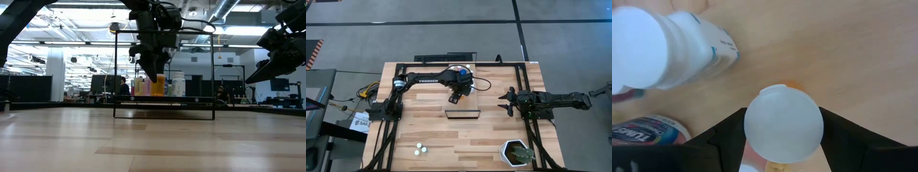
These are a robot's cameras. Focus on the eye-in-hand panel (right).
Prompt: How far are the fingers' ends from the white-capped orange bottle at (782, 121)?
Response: It's 3 centimetres.

